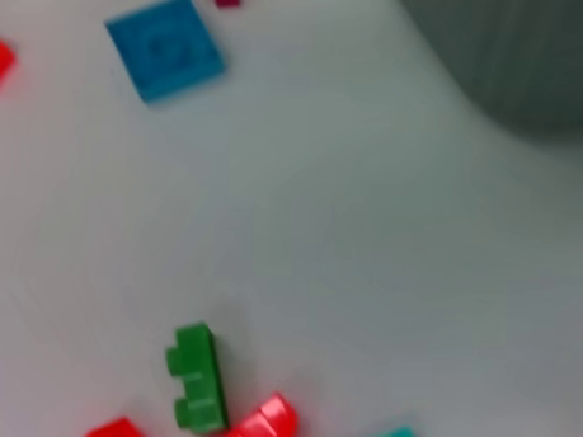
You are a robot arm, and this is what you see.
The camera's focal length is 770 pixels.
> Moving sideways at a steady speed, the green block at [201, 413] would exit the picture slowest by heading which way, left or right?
right
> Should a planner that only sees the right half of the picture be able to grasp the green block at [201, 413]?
no
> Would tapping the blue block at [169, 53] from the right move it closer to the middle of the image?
no
